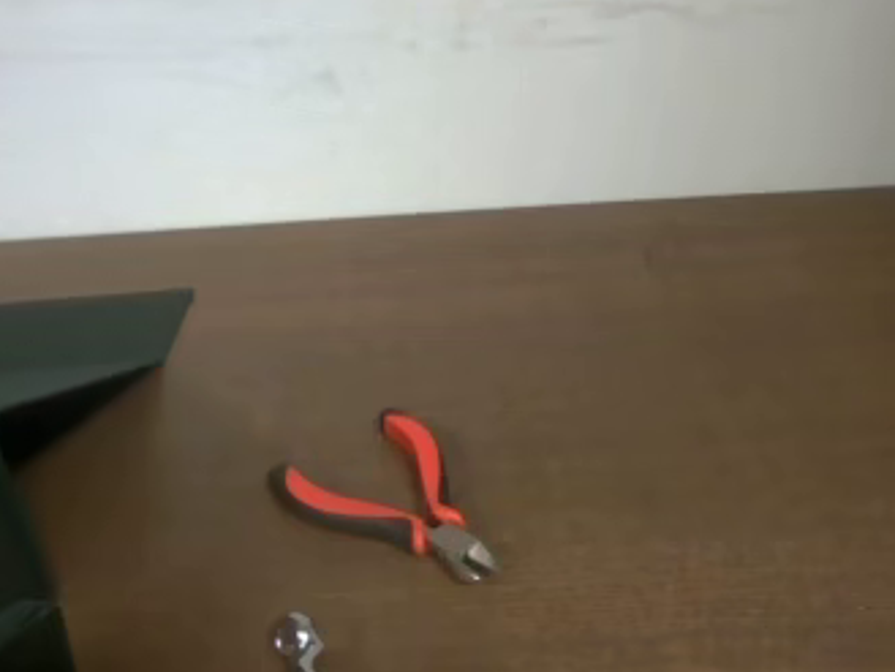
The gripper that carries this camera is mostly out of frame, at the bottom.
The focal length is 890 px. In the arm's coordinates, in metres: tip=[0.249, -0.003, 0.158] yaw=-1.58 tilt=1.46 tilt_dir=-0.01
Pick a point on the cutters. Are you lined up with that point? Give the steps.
Cutters: at (461, 550)
Spot straight below the gripper: below the picture
Offset right in the picture ≈ -0.022 m
Offset up in the picture ≈ 0.180 m
Picture right, in the arm's axes = (cos(yaw), sin(yaw)) = (cos(-1.58), sin(-1.58)) = (-0.009, -1.000)
Picture up, in the arm's axes = (-sin(yaw), cos(yaw)) = (1.000, -0.009)
Move = offset right · picture right + offset up · picture up = -0.022 · (-0.009, -1.000) + 0.180 · (1.000, -0.009) = (0.180, 0.020) m
Goal = tip + move = (0.249, -0.003) + (0.180, 0.020) = (0.429, 0.017) m
Length of the move = √(0.180² + 0.020²) = 0.181 m
Lined up (within 0.02 m)? 0.181 ≥ 0.02, so no
